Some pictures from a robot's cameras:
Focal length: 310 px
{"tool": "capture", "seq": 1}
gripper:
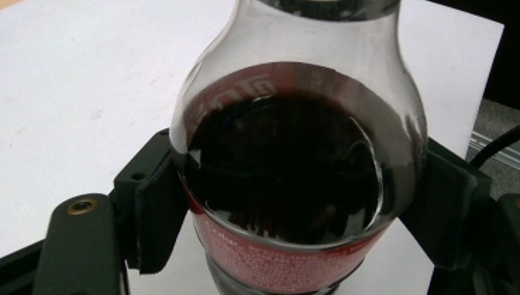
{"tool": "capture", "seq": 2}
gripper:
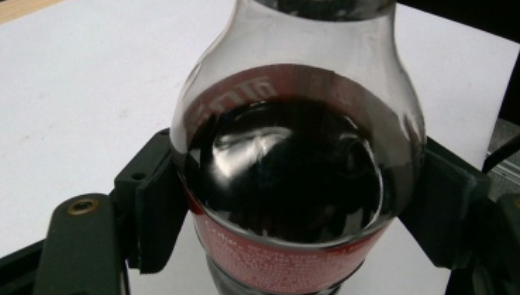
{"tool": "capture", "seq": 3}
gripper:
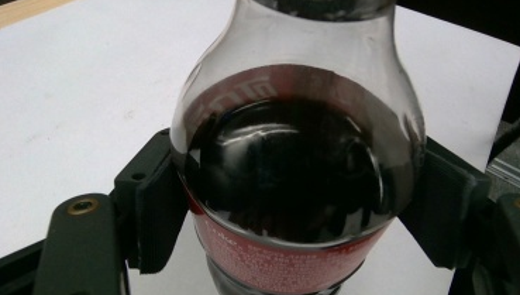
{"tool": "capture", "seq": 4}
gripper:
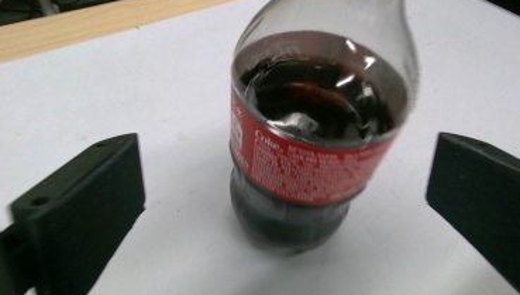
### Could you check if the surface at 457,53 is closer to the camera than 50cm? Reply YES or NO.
YES

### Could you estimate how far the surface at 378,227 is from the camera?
17.6cm

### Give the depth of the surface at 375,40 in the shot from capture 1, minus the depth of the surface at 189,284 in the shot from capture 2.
-12.8cm

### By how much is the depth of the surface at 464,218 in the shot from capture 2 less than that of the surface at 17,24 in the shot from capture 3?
27.8cm

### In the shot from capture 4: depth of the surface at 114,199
8.0cm

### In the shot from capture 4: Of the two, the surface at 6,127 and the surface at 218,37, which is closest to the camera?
The surface at 6,127

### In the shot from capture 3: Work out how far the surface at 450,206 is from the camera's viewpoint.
7.9cm

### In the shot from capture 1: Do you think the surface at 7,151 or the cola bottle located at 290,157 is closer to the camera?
The cola bottle located at 290,157

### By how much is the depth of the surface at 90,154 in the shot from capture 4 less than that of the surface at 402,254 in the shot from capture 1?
11.9cm

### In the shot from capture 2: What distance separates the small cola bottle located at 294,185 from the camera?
6.5cm

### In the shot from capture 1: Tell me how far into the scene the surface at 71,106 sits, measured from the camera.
26.6cm

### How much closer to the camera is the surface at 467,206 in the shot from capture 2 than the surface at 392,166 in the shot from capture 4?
13.0cm

